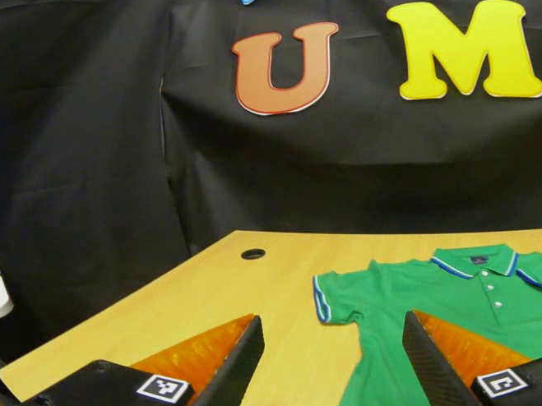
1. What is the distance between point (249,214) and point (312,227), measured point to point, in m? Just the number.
0.195
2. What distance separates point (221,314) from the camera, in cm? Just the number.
38.0
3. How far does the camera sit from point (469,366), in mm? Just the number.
56
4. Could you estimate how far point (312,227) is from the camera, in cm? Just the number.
68.7
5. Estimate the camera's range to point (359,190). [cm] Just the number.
58.8
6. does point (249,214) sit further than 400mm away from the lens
yes
